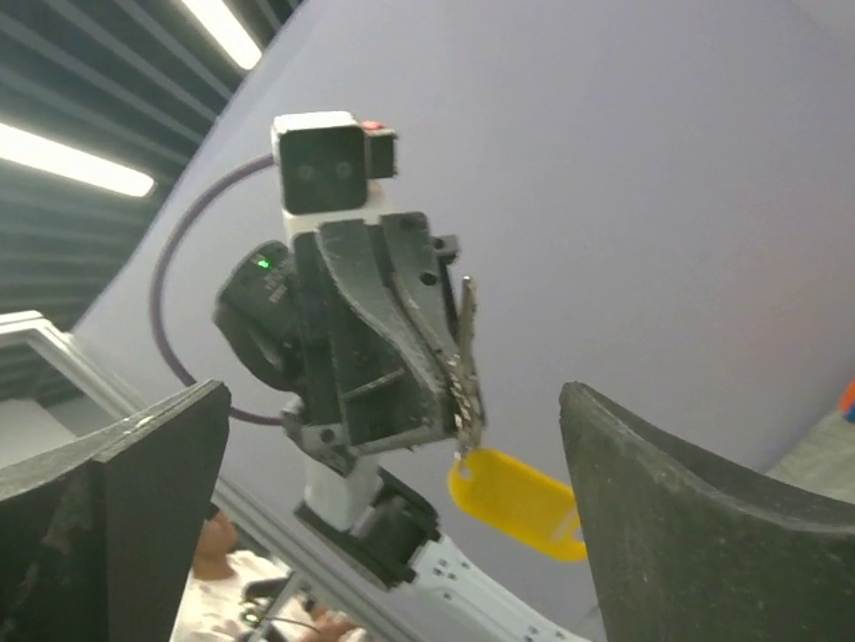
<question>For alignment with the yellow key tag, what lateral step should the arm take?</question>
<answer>That's 32 mm right.</answer>
